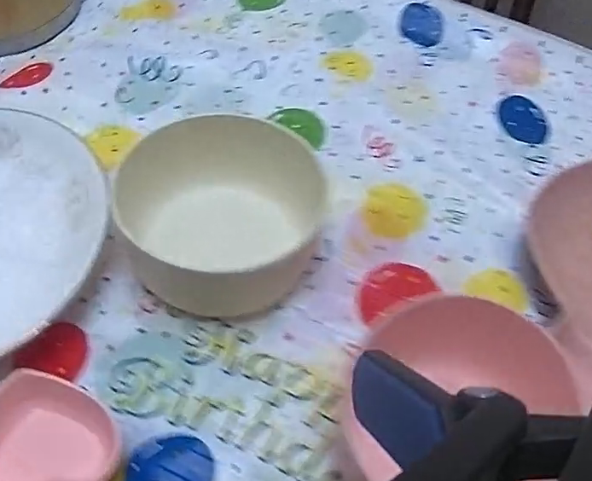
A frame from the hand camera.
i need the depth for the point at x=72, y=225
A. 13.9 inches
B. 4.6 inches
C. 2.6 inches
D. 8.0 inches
A
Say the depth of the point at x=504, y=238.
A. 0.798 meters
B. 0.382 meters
B
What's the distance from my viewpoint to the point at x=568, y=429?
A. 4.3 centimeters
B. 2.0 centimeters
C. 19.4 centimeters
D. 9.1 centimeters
D
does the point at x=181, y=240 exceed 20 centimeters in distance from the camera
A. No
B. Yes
B
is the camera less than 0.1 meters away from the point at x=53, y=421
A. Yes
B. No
B
